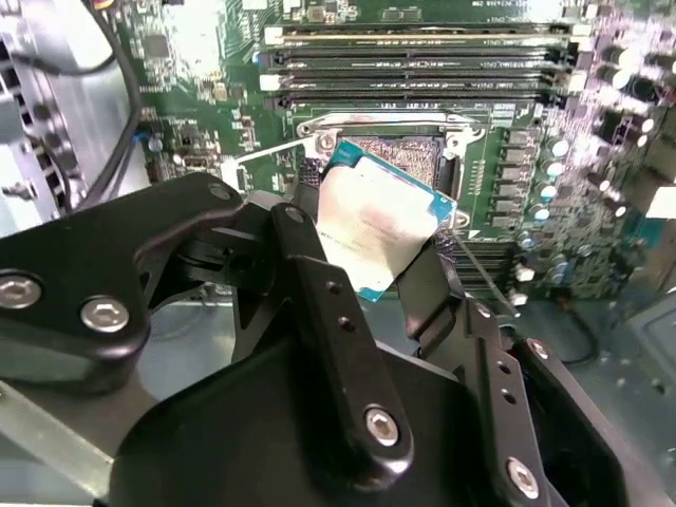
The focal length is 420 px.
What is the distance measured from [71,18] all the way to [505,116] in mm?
237

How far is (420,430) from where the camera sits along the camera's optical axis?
7.3 centimetres

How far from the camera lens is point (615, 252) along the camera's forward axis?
26.3 cm

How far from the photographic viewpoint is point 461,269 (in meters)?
0.276

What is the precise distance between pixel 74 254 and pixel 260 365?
0.115 feet

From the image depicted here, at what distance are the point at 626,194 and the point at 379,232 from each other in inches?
7.14

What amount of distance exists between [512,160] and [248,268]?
0.181 metres

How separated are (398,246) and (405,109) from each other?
10.6 cm

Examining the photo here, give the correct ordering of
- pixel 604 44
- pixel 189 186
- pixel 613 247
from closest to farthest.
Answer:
pixel 189 186 → pixel 604 44 → pixel 613 247

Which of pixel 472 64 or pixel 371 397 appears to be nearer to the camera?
pixel 371 397

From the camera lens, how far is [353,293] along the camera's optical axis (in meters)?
0.087

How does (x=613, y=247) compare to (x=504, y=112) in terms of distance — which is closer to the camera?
(x=504, y=112)

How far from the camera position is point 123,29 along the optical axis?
20.9cm

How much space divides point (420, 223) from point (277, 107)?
0.108m

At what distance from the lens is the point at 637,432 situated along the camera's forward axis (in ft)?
0.669

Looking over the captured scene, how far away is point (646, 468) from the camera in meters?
0.085

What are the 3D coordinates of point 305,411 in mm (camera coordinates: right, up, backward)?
(-5, -26, -67)

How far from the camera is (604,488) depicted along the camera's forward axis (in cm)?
8.0

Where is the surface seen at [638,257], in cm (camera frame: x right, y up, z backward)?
(18.6, -0.4, -25.5)

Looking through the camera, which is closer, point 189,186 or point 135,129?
point 189,186

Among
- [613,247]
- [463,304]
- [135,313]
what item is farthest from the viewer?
[613,247]

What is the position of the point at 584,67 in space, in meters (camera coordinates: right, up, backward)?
(0.117, 0.087, -0.195)

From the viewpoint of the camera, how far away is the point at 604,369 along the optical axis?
0.787 feet
